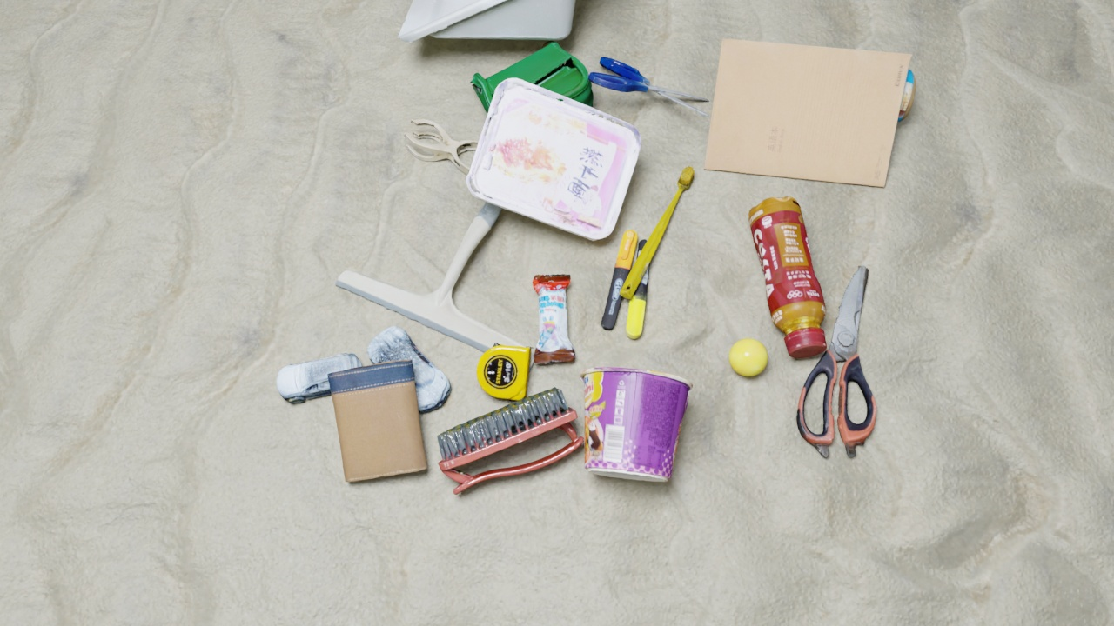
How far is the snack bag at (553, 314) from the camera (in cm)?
87.0
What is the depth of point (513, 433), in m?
0.771
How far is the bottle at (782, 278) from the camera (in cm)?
86.3
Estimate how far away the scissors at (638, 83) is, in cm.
95.8
